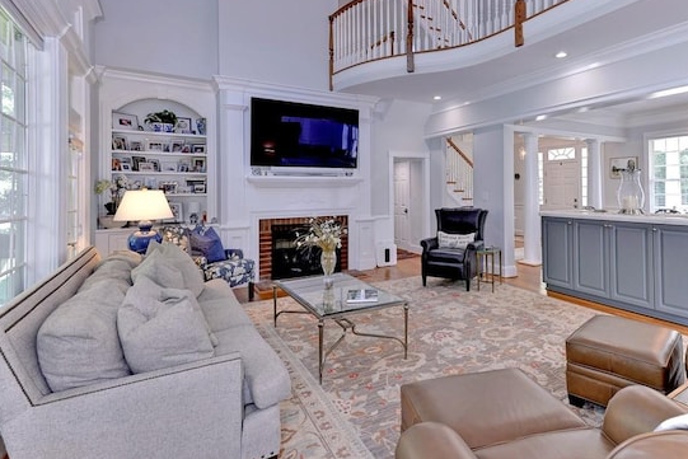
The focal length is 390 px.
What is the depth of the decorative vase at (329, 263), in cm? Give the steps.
Edge pixels: (328, 249), (328, 278)
Real size ~ 24.6 cm
Size in pixels = 278 - 249 = 29 px
Distance from the camera = focal length * real size / size in pixels = 390 * 24.6 / 29 = 330.8 cm
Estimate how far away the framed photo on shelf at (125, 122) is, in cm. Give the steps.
Edge pixels: (112, 120), (138, 122)
Real size ~ 35.4 cm
Size in pixels = sqrt((138 - 112)**2 + (122 - 120)**2) = 26 px
Distance from the camera = focal length * real size / size in pixels = 390 * 35.4 / 26 = 531.0 cm
